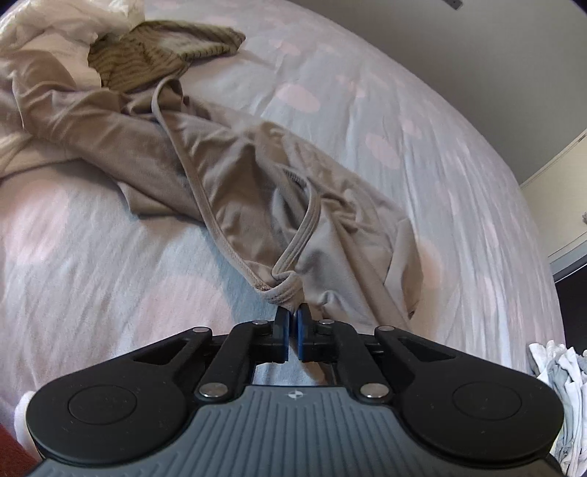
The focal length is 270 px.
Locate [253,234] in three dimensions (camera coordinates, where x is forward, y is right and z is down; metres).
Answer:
(0.204, -0.032, -0.007)

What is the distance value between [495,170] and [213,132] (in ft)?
3.616

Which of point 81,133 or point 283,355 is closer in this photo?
point 283,355

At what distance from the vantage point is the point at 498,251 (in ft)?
1.531

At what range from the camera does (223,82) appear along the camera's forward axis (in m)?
0.312

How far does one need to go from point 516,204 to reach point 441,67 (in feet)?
2.760

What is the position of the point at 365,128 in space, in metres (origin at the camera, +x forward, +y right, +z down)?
(0.414, 0.117, -0.192)

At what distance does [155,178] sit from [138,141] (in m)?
0.041

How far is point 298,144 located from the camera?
0.918 ft

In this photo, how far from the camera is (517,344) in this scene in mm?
356

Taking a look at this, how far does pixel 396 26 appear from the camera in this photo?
3.314ft

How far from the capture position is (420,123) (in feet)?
1.953

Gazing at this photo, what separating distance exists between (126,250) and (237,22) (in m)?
0.570

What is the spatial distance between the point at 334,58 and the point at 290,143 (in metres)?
0.458

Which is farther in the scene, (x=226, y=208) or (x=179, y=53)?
(x=179, y=53)

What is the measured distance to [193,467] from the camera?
0.033 meters

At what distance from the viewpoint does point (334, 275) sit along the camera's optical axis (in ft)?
0.614

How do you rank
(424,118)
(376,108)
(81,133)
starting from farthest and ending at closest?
1. (424,118)
2. (376,108)
3. (81,133)

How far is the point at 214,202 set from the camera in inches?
7.95

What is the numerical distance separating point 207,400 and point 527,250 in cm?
94.3

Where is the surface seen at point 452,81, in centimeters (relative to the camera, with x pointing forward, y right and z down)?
(111.3, 86.3, -89.0)

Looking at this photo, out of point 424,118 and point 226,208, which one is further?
point 424,118

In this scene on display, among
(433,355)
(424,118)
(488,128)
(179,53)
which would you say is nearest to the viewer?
(433,355)
